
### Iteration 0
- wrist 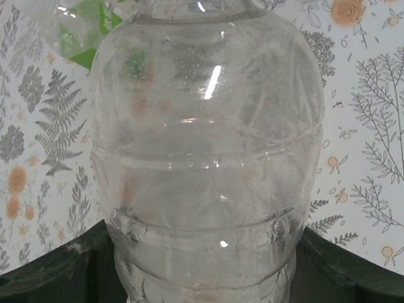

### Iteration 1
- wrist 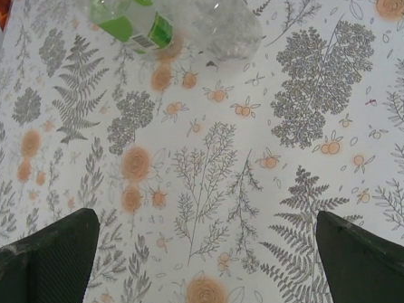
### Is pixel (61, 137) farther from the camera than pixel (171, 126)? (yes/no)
Yes

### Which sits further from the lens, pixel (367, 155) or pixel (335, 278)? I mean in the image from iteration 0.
Pixel (367, 155)

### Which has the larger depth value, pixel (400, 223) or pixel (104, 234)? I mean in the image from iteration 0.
Pixel (400, 223)

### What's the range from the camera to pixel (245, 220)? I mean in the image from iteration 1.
13.8in

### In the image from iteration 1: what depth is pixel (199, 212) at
14.7in

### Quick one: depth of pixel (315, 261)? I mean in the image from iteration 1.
12.4in

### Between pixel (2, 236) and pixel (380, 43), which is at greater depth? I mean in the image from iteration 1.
Pixel (2, 236)

